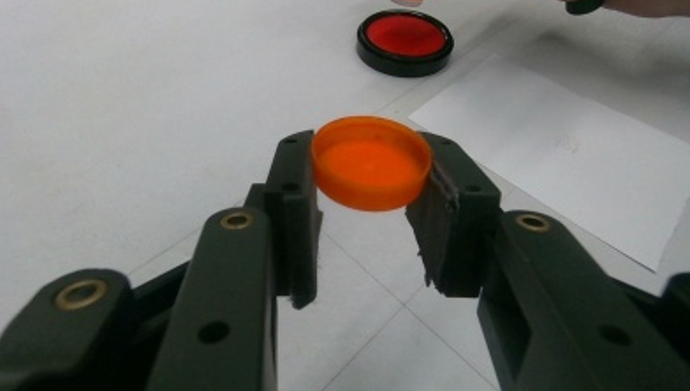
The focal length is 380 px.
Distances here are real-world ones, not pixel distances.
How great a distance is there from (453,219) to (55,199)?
0.640 feet

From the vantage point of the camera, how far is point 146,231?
178mm

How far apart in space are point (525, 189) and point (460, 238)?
0.142 meters

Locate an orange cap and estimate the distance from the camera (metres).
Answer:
[370,162], 0.106 metres

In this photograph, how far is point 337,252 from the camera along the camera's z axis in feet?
0.584

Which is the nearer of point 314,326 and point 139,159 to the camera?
point 314,326

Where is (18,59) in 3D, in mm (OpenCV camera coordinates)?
(-220, -92, 253)

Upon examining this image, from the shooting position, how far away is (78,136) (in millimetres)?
212

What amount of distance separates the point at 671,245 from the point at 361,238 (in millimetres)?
155

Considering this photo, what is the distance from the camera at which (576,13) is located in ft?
0.937

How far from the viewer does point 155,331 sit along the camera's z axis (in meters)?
0.065

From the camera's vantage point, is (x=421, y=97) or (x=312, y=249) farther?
(x=421, y=97)

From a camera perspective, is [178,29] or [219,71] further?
[178,29]

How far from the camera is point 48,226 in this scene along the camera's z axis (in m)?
0.176

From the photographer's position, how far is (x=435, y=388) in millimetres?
144

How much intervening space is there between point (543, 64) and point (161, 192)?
27.4cm

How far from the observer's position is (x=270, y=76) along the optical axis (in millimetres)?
257

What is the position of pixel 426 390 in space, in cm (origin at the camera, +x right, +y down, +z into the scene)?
(3.1, 7.4, 14.4)
